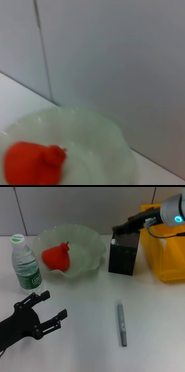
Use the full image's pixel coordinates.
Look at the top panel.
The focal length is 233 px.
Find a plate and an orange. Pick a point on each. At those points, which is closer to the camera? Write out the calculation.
Plate: pixel (91, 135), depth ≈ 39.5 cm
Orange: pixel (34, 163), depth ≈ 31.4 cm
Compare the depths: 31.4 < 39.5
Closer to the camera: orange
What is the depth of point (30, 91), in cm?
53.3
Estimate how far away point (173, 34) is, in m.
0.255
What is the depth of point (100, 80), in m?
0.366
